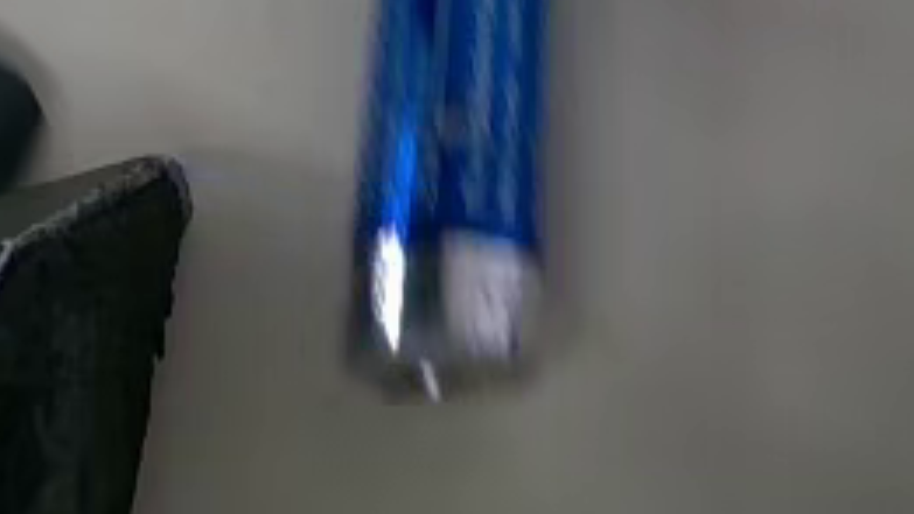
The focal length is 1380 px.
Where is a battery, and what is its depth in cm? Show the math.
Position in the image: (446, 250)
Edges: (370, 74), (541, 84)
Size in pixels = √((541 - 370)² + (84 - 74)²) = 171 px
True size ≈ 1.3 cm
Depth = focal length × true size / size in pixels = 1380 × 1.3 / 171 = 10.5 cm
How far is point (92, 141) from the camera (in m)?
0.107
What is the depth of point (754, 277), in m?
0.105
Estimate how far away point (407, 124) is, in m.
0.103
